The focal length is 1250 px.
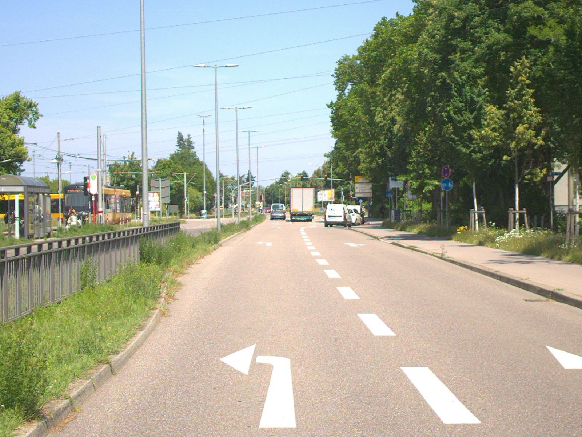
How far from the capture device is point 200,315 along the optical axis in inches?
686

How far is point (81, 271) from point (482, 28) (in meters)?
39.3

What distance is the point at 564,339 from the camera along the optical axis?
1473 centimetres

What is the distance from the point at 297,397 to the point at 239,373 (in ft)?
5.00

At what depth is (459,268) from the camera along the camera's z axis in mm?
30842

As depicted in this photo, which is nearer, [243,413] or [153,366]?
[243,413]

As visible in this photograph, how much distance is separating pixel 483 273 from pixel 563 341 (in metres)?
14.7

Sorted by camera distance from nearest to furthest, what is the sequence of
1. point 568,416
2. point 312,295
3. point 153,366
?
point 568,416
point 153,366
point 312,295

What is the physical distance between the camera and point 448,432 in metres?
8.55

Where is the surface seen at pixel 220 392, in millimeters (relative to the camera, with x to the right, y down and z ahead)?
(-576, 1417, 10235)

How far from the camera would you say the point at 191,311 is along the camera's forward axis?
17977 millimetres

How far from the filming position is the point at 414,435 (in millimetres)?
8417

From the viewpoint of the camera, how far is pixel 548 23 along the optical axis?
53.4m

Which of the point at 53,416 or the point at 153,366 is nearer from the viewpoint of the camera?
the point at 53,416

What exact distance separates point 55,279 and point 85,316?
1.39m

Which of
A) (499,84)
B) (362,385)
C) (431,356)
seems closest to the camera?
(362,385)

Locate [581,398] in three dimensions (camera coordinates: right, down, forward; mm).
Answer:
(2335, 1434, 10012)

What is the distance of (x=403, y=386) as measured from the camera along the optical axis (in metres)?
10.7

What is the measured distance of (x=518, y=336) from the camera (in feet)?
49.1

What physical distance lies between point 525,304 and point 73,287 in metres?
7.31

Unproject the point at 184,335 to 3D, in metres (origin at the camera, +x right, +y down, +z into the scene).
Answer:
(-1.26, 1.38, 14.72)

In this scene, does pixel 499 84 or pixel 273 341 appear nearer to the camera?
pixel 273 341

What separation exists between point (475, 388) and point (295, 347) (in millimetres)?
3375
